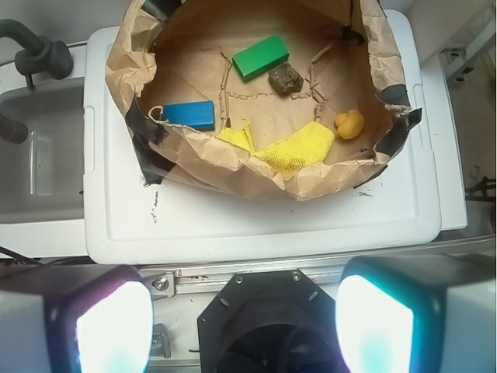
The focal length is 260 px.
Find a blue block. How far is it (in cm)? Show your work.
Pixel: (188, 116)
Edges: (161, 116), (213, 116)
Size in the image = 213 - 161 = 52 px
Actual size ≈ 5.9 cm
Depth = focal length · actual size / size in the image = 260 · 5.9 / 52 = 29.5 cm
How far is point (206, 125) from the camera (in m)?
0.284
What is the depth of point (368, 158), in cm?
18.3
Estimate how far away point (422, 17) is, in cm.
27.9
